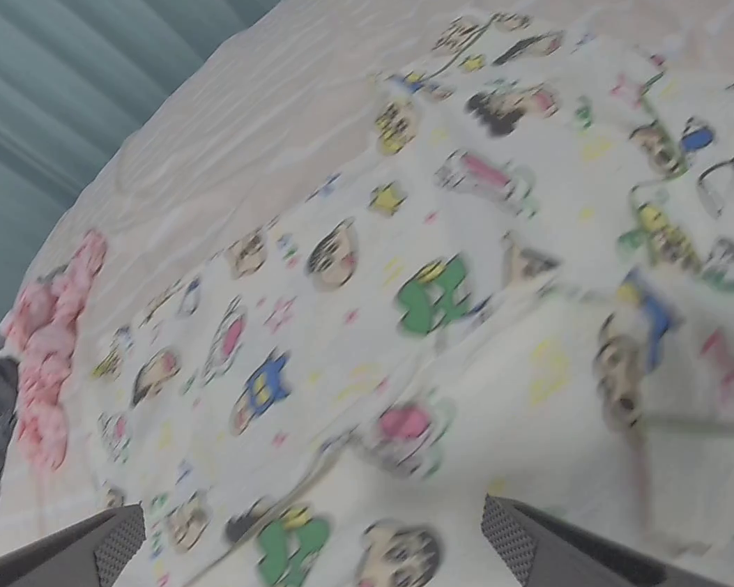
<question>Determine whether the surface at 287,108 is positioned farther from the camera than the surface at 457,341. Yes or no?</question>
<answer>Yes.</answer>
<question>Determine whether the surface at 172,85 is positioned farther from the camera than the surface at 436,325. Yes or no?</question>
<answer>Yes.</answer>
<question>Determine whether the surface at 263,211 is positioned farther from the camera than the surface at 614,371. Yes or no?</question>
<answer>Yes.</answer>
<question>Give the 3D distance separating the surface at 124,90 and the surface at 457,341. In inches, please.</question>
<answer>~59.5 inches.</answer>
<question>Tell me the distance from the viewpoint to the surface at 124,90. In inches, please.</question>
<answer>~41.9 inches.</answer>
